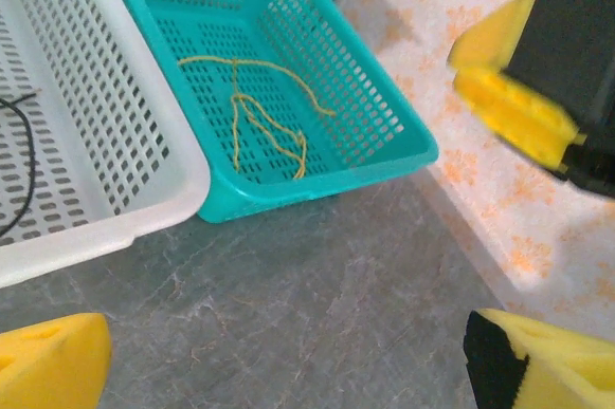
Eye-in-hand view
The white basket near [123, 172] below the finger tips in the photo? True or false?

False.

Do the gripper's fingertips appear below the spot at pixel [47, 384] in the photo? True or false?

False.

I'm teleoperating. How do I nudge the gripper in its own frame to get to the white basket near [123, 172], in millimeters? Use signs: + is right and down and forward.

[-114, 52, 194]

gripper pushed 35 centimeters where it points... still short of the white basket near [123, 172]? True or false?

False.

